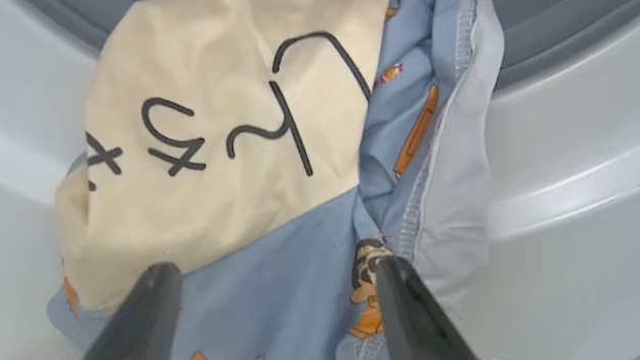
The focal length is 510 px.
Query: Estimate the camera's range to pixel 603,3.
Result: 19.8 centimetres
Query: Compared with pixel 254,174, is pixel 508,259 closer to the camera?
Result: no
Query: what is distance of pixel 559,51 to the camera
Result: 21.2 centimetres
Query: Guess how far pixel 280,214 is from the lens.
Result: 19.5 centimetres
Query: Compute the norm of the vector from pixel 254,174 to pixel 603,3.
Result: 14.7 centimetres
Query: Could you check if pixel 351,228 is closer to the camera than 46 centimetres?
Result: yes
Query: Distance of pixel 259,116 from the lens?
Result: 18.6 centimetres
